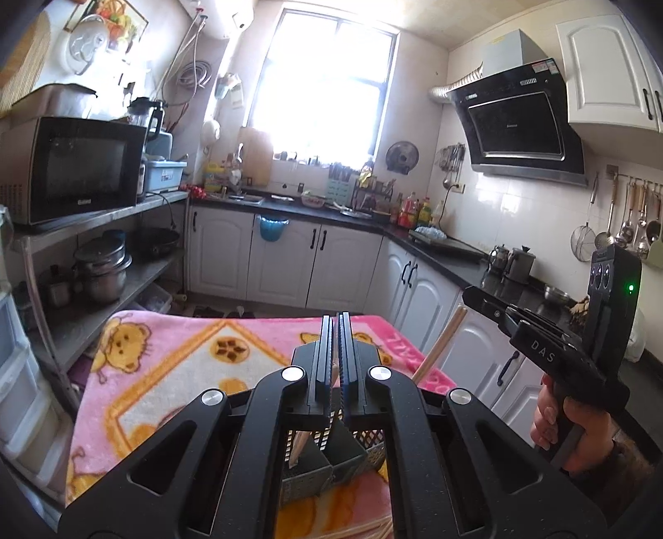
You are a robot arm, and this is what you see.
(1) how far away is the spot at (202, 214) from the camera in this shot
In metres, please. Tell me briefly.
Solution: The depth is 1.41 meters.
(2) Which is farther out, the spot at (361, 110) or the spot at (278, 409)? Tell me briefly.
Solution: Looks like the spot at (361, 110).
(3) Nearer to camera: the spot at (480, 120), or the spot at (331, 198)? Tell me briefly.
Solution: The nearer one is the spot at (480, 120).
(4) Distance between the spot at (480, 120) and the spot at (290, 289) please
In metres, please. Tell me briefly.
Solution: Approximately 1.65 meters.
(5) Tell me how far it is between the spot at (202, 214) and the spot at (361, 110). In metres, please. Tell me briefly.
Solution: I'd say 1.60 meters.
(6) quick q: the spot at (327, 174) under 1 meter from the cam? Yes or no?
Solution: no
